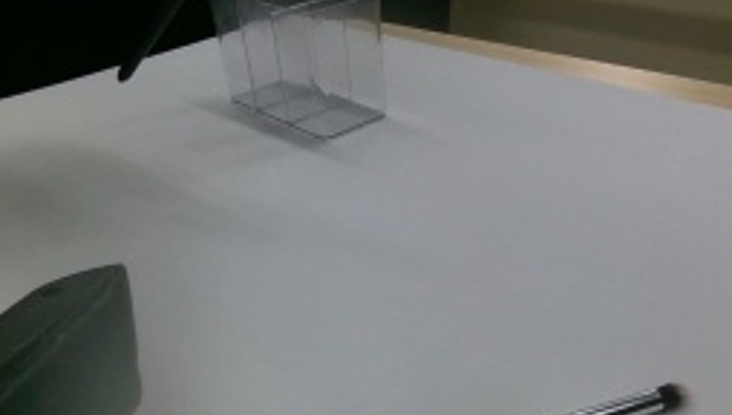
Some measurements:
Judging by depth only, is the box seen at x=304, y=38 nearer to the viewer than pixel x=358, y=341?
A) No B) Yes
A
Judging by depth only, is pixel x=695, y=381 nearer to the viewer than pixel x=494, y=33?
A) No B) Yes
B
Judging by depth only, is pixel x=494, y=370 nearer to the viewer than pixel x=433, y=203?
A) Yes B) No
A
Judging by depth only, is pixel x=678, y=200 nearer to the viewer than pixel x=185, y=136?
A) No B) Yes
B
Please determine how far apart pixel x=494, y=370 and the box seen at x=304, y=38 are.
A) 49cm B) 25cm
B
